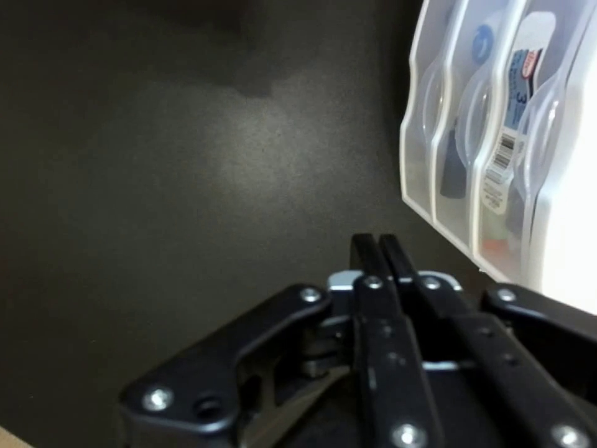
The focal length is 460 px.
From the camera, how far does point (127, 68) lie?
0.314m

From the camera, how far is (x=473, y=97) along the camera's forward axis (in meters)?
0.270

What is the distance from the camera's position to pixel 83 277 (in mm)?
365

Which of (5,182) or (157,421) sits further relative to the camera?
(5,182)

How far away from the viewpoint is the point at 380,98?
35.6cm

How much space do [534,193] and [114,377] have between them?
1.208 feet

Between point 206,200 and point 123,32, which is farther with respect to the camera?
point 206,200

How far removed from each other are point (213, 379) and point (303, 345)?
3.6cm

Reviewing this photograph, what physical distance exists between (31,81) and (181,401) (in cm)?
30.0

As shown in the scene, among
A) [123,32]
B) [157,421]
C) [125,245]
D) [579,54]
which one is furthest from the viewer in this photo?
[125,245]

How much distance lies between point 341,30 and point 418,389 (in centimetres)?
30.4

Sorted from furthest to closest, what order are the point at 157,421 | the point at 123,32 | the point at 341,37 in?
the point at 341,37 > the point at 123,32 > the point at 157,421

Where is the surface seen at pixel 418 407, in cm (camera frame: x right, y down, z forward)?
(1.9, 3.0, 7.4)

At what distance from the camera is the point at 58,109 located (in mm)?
316

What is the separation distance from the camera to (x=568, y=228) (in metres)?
0.213

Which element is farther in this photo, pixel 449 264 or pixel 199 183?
pixel 449 264

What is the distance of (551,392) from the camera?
0.253 ft

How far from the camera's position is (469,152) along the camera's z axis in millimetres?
275

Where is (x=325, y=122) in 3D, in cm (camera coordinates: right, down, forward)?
(2.1, -7.8, 35.4)

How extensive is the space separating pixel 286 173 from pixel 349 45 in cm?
10.6

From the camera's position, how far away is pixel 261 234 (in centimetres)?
38.0

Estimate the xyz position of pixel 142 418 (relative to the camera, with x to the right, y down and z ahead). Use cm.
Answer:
(-2.7, 3.4, 7.9)

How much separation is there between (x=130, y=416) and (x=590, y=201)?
21.6 centimetres
